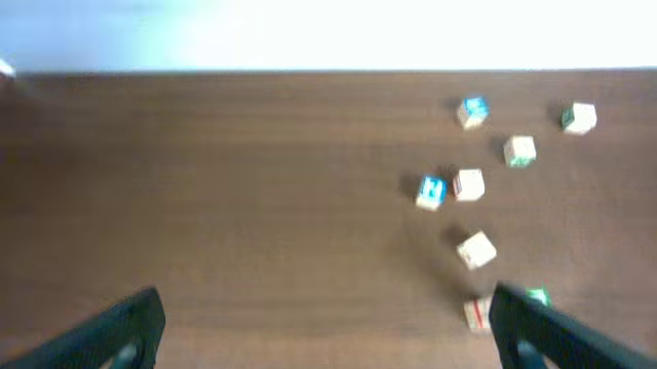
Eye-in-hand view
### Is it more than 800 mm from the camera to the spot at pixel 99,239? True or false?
false

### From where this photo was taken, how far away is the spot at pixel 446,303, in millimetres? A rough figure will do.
419

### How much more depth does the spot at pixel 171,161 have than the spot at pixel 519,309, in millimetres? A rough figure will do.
427

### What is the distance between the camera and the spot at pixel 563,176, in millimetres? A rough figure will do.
491

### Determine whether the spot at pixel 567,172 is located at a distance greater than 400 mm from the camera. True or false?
true

